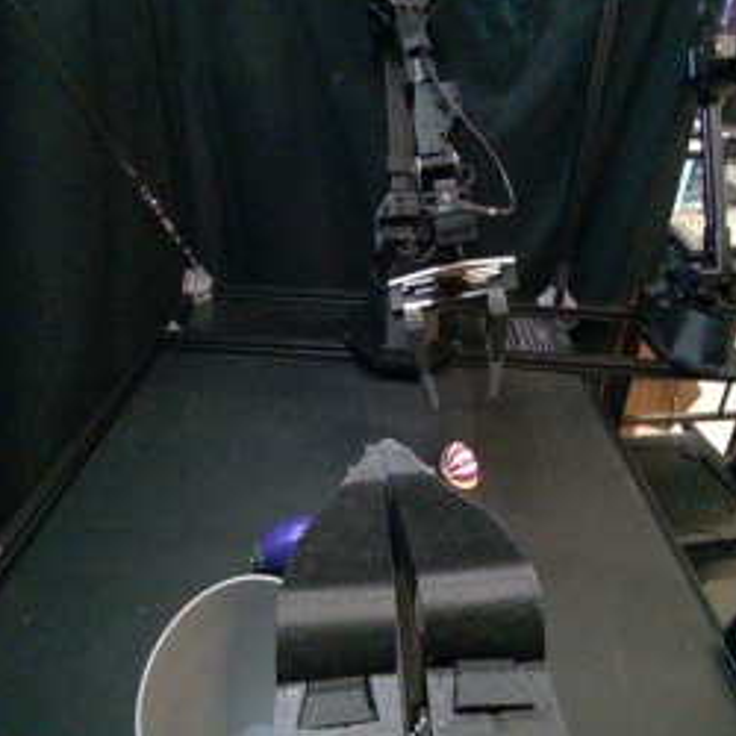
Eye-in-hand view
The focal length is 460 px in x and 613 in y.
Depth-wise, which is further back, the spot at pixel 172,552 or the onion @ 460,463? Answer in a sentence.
Measured from the camera, the farther of the spot at pixel 172,552 and the onion @ 460,463 is the onion @ 460,463.
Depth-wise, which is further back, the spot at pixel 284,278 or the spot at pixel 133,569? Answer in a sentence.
Measured from the camera, the farther of the spot at pixel 284,278 and the spot at pixel 133,569 is the spot at pixel 284,278.
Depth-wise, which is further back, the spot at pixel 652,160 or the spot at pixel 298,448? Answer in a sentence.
Measured from the camera, the farther of the spot at pixel 652,160 and the spot at pixel 298,448 is the spot at pixel 652,160.
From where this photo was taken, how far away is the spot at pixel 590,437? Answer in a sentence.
Measured from the camera, the spot at pixel 590,437 is 70.3 centimetres away.
